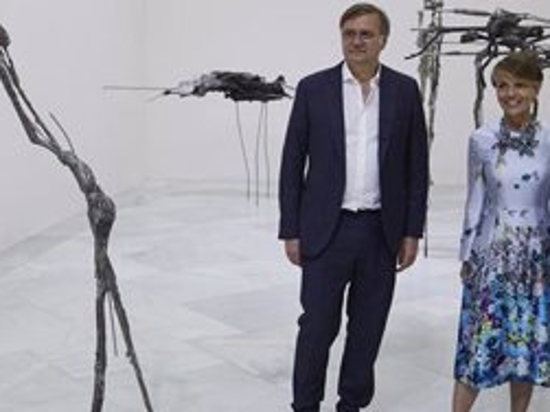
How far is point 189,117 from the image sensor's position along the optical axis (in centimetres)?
1145

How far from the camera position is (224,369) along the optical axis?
4365mm

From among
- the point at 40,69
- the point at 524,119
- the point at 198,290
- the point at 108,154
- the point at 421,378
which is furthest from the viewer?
the point at 108,154

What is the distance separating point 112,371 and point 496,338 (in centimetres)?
187

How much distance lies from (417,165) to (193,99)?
27.0ft

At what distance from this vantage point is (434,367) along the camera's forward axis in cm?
449

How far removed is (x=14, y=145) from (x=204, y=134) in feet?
14.6

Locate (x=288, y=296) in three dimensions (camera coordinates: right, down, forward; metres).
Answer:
(0.08, 0.56, 5.79)

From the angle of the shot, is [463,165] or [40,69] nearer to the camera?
[40,69]

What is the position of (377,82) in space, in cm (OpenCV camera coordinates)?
(37, -45, 328)

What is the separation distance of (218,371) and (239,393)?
311 mm

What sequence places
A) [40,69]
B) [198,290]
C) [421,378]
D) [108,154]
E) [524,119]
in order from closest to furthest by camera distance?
[524,119] → [421,378] → [198,290] → [40,69] → [108,154]

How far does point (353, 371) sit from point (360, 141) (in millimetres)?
860

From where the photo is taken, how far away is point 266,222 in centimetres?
868

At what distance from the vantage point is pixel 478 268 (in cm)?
318

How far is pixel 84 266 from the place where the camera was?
6559 millimetres

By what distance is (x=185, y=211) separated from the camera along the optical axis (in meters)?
9.24

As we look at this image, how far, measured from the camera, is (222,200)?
1006 centimetres

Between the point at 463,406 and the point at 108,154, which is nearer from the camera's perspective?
the point at 463,406

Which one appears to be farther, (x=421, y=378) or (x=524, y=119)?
(x=421, y=378)

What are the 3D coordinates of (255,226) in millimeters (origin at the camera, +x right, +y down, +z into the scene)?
(-187, 183, 8431)

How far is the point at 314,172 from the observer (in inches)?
129

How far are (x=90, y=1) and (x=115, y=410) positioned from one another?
20.1ft
